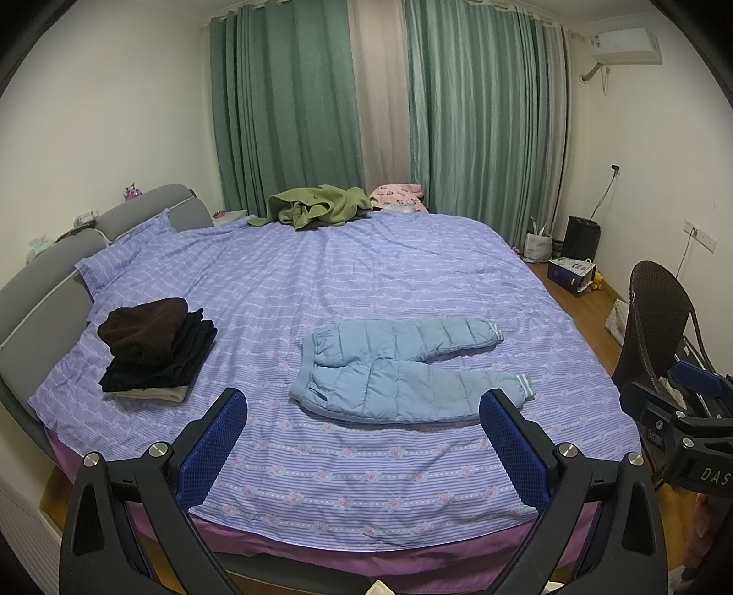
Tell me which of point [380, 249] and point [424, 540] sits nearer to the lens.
Point [424, 540].

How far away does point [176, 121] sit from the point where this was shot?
59 inches.

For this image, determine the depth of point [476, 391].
21 inches.

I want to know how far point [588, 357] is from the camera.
24 inches.

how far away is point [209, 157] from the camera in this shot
83 inches.

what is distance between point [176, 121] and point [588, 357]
113 inches.

